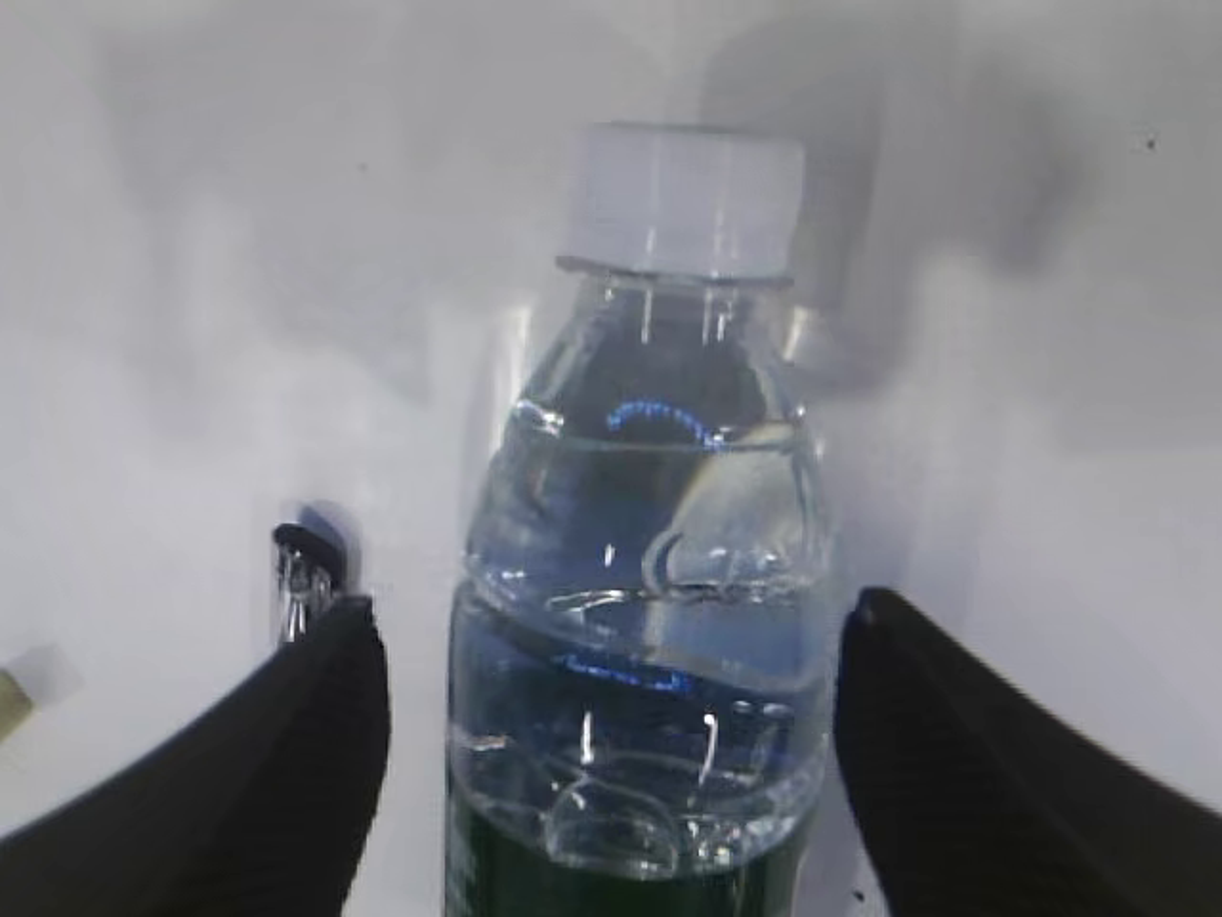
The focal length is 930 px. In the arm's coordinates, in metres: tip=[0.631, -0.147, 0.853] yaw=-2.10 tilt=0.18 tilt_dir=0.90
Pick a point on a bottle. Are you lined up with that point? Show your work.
Bottle: at (646, 610)
Where the gripper would land: (609, 604)
Offset right in the picture ≈ 0.004 m
Offset up in the picture ≈ -0.001 m
Picture right, in the arm's axes = (cos(yaw), sin(yaw)) = (cos(-2.10), sin(-2.10)) = (-0.505, -0.863)
Picture up, in the arm's axes = (-sin(yaw), cos(yaw)) = (0.863, -0.505)
Move = offset right × picture right + offset up × picture up = 0.004 × (-0.505, -0.863) + (-0.001) × (0.863, -0.505) = (-0.003, -0.003) m
Target = tip + move = (0.631, -0.147) + (-0.003, -0.003) = (0.628, -0.150) m
Distance to move = √((-0.003)² + (-0.003)²) = 0.004 m
Lined up (within 0.02 m)? 0.004 < 0.02, so yes
